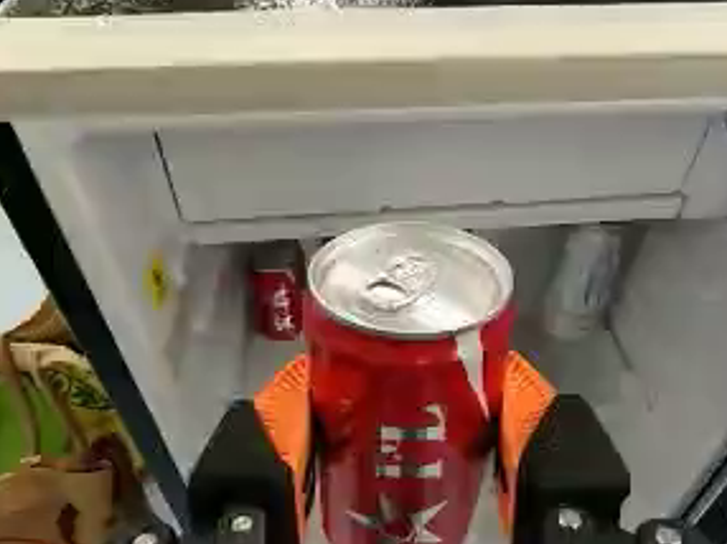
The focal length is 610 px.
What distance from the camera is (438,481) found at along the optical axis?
7.01 inches

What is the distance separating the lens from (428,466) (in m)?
0.174

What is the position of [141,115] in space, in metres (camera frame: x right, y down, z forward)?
(-0.087, -0.061, 0.245)

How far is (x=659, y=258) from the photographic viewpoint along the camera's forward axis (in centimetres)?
52.7

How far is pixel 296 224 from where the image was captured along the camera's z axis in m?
0.395

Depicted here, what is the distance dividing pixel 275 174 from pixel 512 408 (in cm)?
24.1

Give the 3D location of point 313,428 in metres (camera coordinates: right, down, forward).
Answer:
(-0.014, 0.045, 0.175)

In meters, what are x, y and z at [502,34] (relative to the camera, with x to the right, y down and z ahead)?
(0.058, -0.099, 0.250)

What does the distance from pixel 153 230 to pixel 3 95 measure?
0.416 ft

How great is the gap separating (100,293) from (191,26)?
139 millimetres

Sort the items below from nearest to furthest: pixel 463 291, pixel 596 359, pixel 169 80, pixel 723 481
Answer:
1. pixel 463 291
2. pixel 169 80
3. pixel 723 481
4. pixel 596 359

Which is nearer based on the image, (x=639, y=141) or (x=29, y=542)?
(x=639, y=141)

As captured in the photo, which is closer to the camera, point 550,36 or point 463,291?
point 463,291

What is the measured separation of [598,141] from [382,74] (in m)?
0.180

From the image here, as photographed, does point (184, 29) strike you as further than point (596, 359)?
No

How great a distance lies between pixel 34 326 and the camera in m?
0.797

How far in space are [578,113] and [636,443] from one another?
0.457 m

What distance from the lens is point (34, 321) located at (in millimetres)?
802

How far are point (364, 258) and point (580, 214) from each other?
27.7 cm

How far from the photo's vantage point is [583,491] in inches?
5.17

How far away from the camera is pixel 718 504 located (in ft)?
1.585

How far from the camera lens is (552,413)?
0.157m

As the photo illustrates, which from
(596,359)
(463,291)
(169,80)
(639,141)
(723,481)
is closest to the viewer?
(463,291)
